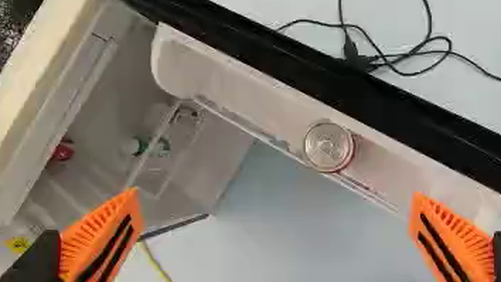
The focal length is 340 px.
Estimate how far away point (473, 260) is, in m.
0.126
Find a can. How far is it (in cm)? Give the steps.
Pixel: (329, 145)
Edge pixels: (303, 147), (354, 147)
Size in pixels = 354 - 303 = 51 px
Actual size ≈ 5.2 cm
Distance from the camera = focal length × actual size / size in pixels = 340 × 5.2 / 51 = 34.7 cm
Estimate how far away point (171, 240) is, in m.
1.144
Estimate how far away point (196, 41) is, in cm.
34.0
